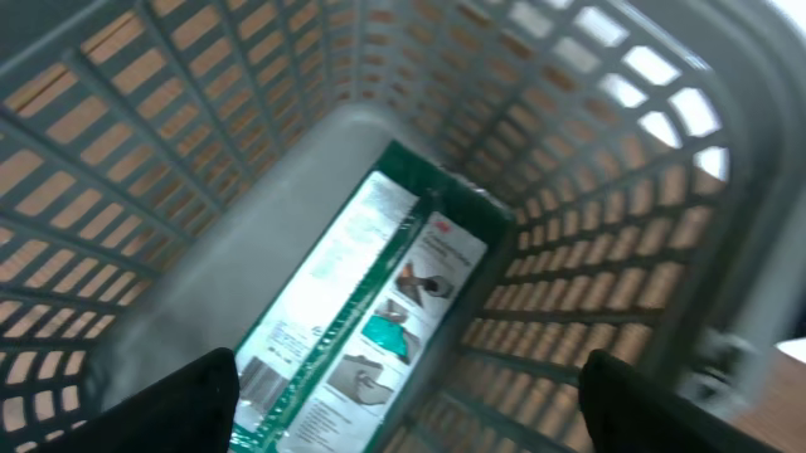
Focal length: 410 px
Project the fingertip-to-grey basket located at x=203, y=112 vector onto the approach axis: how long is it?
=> 6.9 in
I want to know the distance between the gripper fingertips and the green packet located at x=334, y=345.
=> 10.3 in
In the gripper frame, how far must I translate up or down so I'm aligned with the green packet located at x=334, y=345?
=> down: 6.6 in
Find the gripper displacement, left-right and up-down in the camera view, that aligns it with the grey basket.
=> left: 4.7 in; up: 1.1 in
